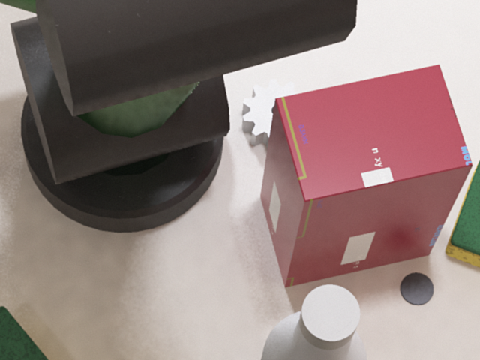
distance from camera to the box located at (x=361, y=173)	86.7 cm.
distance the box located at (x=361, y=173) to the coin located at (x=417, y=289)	17.0 cm.
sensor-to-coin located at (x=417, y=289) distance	101.0 cm.
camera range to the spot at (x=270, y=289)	100.7 cm.
